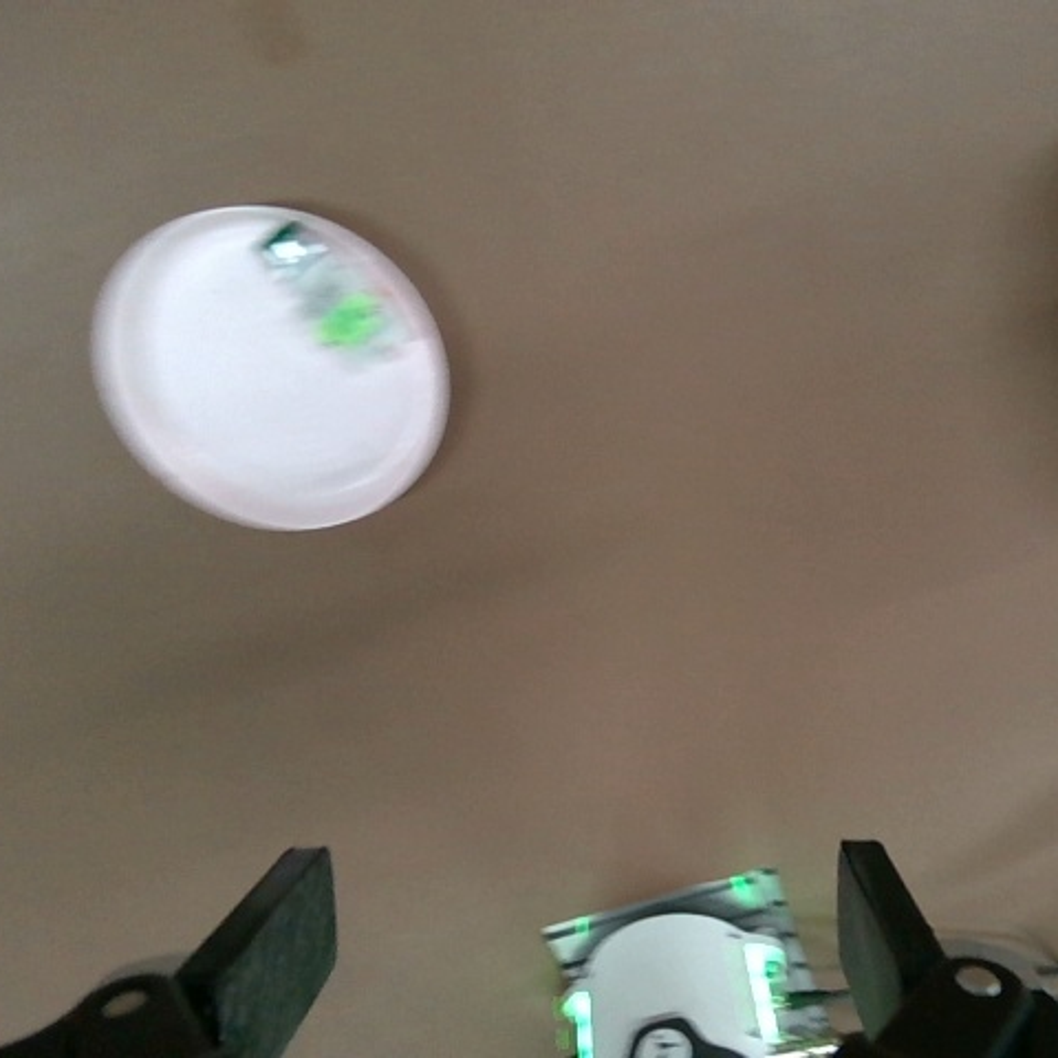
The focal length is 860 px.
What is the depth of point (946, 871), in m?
0.698
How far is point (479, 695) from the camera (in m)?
0.597
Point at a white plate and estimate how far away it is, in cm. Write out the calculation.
Pixel: (278, 430)
Edge pixels: (95, 366), (446, 366)
Apparent size = 446 − 95 = 351 px
True size ≈ 20.3 cm
Distance from the camera = focal length × true size ÷ apparent size = 860 × 20.3 ÷ 351 = 49.7 cm
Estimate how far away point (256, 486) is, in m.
0.519
